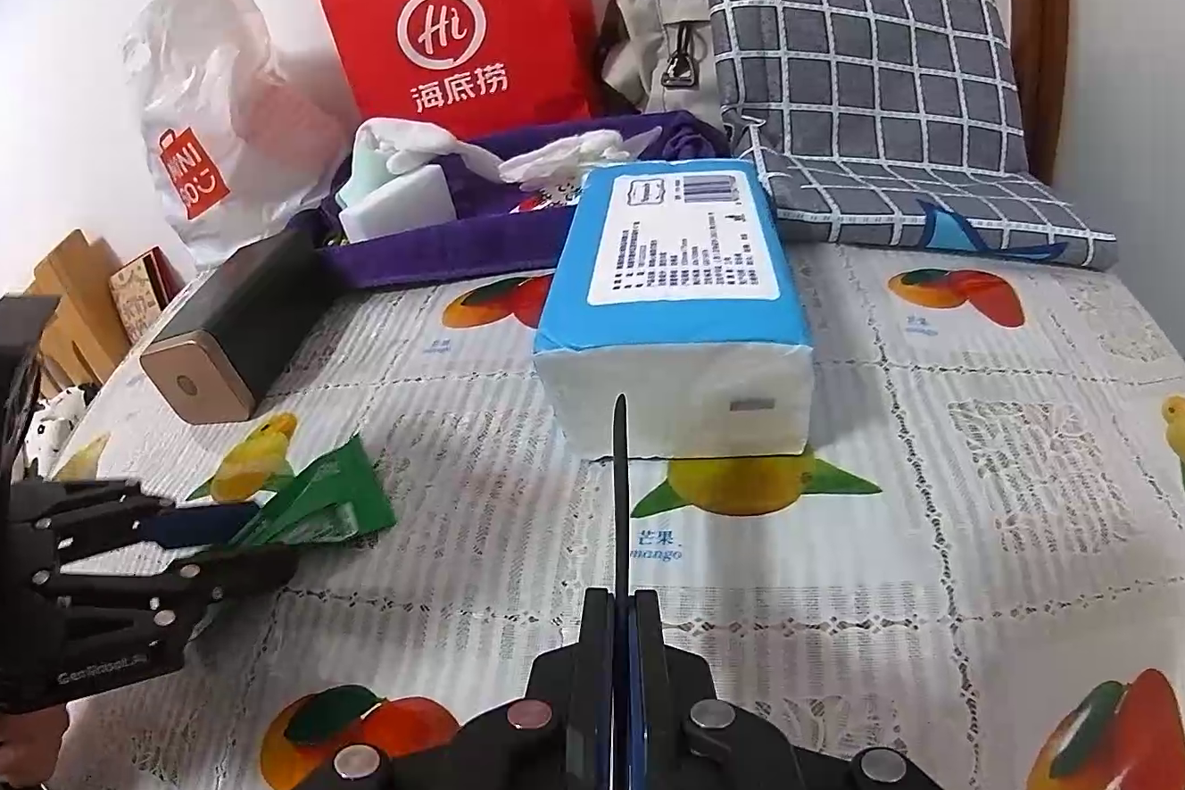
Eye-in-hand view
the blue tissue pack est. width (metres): 0.085
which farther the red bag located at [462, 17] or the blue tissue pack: red bag
